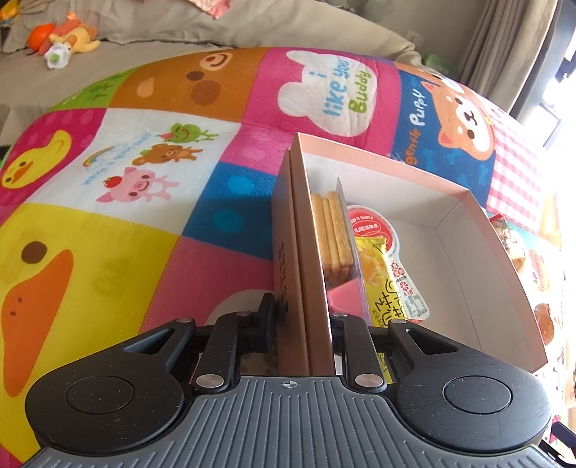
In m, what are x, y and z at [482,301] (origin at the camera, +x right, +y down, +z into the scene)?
(0.174, 0.057, 0.192)

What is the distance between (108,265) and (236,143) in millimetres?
190

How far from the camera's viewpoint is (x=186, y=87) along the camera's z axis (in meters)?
0.292

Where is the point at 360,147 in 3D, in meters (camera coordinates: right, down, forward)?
(0.094, -0.118, 0.332)

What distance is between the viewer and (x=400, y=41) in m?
0.719

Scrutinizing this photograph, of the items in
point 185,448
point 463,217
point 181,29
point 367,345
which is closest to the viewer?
point 185,448

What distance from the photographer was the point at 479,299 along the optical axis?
196 mm

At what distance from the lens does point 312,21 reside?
2.329 ft

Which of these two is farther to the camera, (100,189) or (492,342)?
(100,189)

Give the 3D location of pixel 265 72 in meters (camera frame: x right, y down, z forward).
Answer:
(-0.031, -0.216, 0.305)

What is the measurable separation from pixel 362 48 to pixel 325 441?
103.2 centimetres

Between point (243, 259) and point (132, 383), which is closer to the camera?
point (132, 383)

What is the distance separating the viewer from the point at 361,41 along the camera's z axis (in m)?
0.738

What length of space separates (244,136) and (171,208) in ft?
0.473

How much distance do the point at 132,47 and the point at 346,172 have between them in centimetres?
103.8

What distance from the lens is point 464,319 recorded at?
0.642 ft

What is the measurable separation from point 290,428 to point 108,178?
0.827 feet

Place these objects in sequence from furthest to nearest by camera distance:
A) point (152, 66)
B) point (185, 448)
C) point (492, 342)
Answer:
point (152, 66) > point (492, 342) > point (185, 448)

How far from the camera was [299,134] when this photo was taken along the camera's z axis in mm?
187

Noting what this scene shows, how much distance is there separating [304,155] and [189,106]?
0.197 metres

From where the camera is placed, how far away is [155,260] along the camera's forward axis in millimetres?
162

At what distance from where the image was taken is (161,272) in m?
0.158
